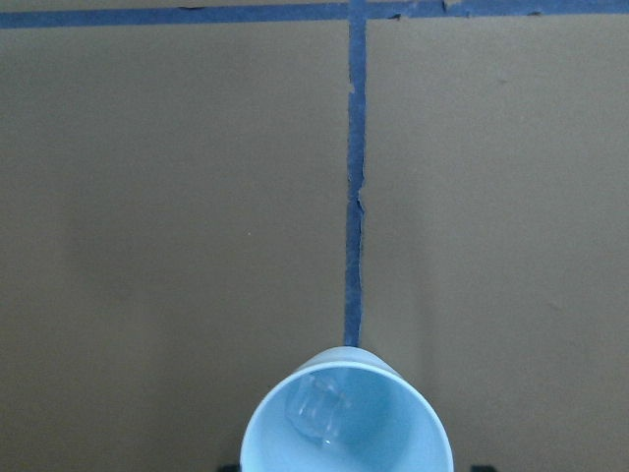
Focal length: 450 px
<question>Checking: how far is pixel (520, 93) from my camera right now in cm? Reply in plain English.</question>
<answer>24.7 centimeters.</answer>
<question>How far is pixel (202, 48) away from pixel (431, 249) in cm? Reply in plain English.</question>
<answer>Estimated: 17.2 centimeters.</answer>
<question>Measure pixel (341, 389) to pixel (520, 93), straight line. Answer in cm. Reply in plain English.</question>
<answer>The distance is about 18.7 centimeters.</answer>
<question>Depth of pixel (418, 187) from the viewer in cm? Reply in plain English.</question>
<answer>I'd say 24.9 centimeters.</answer>
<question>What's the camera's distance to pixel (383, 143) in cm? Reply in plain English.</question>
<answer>That's 25.1 centimeters.</answer>
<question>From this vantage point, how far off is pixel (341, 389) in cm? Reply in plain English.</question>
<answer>The depth is 24.3 centimeters.</answer>
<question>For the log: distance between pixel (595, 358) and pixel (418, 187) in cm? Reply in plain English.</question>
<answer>About 12.9 centimeters, straight-line.</answer>
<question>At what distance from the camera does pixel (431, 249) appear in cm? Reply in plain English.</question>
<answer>Around 24.7 centimeters.</answer>
